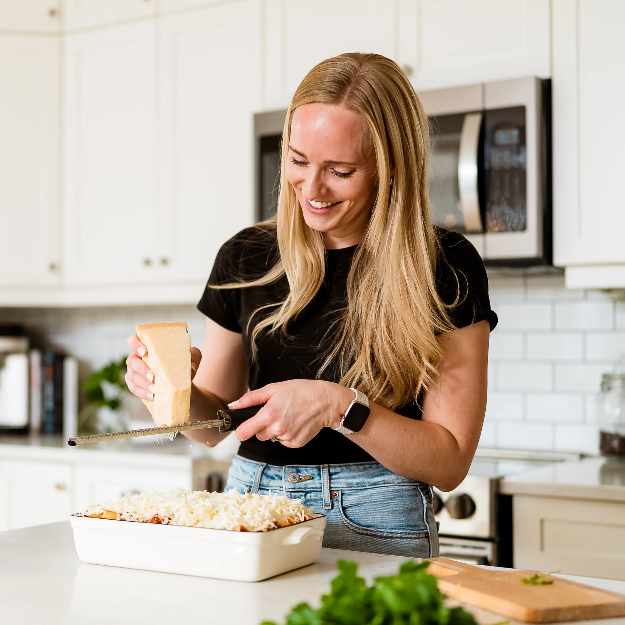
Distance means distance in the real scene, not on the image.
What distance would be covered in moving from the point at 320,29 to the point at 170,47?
23.4 inches

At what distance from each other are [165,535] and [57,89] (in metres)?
2.40

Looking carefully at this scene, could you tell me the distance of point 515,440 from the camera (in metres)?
2.52

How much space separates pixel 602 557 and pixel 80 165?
7.05 ft

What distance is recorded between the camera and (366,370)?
1.28 meters

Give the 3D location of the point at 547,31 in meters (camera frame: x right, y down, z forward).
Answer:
(0.62, -0.74, 2.14)

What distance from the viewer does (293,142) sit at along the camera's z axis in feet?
4.24

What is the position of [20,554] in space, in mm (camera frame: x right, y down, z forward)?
(-385, 320, 1064)

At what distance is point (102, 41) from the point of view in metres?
2.88

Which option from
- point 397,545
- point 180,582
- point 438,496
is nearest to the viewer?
point 180,582

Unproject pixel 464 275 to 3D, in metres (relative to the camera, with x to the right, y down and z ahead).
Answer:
(0.25, -0.06, 1.32)

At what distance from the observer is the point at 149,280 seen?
279 cm

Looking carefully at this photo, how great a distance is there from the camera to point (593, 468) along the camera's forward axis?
2143mm

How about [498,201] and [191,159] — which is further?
[191,159]

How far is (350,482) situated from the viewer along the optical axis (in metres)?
1.23

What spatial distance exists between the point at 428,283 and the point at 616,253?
998 mm

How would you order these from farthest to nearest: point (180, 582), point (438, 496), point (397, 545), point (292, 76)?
point (292, 76) → point (438, 496) → point (397, 545) → point (180, 582)

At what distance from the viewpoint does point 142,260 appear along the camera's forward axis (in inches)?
110

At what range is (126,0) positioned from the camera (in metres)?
2.82

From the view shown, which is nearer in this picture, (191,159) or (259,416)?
(259,416)

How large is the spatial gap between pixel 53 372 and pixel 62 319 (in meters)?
0.31

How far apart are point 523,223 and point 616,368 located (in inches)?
22.4

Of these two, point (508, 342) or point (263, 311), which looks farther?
point (508, 342)
